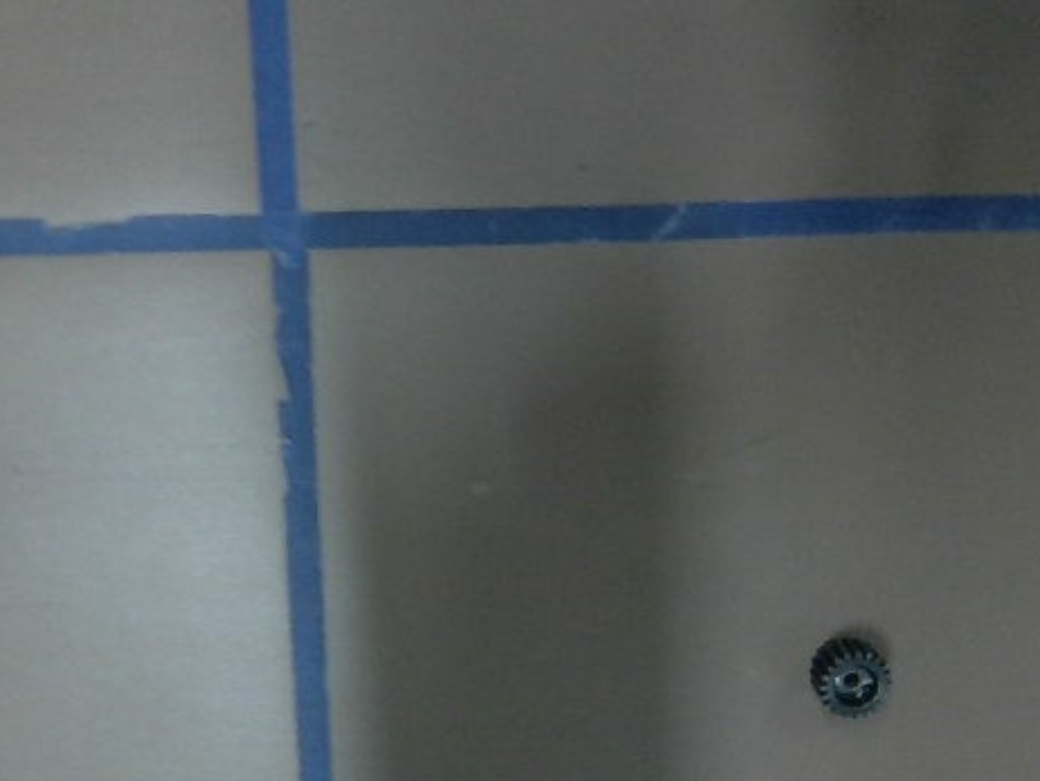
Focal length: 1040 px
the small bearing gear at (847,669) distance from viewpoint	312 mm.
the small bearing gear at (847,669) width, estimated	25 mm.
